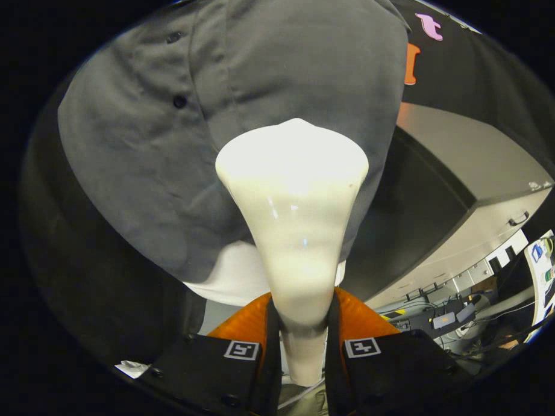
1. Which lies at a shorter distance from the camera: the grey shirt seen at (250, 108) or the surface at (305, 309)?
The surface at (305, 309).
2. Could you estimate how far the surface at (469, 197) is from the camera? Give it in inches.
4.7 in.
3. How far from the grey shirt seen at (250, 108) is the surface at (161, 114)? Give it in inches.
3.4 in.
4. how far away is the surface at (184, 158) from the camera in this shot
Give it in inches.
6.9 in.
